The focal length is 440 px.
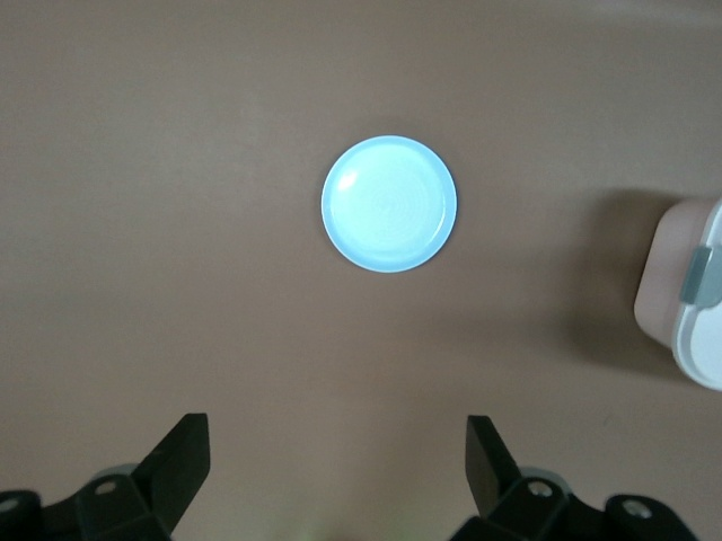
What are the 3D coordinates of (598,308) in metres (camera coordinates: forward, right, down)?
(0.627, 0.338, 0.048)

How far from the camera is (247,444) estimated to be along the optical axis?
0.686 metres

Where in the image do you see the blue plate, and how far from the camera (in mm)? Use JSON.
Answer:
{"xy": [389, 203], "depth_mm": 612}

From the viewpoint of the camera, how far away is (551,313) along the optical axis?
2.073 feet

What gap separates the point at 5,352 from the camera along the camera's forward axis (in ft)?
2.233

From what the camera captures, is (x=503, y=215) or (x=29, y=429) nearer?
(x=503, y=215)

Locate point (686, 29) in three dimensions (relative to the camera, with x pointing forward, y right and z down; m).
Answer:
(0.565, 0.418, -0.319)

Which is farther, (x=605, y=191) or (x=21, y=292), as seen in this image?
(x=21, y=292)

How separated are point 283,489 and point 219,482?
0.344 ft

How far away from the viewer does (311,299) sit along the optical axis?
64.5 centimetres

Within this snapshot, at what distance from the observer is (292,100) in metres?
0.602

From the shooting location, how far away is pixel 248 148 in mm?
615

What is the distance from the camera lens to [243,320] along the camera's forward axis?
2.148ft

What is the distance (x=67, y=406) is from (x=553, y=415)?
2.491 feet

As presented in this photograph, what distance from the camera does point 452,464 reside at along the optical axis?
67.5 cm

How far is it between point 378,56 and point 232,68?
0.201 meters

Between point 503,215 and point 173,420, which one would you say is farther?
point 173,420

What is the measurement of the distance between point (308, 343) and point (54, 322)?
396 mm
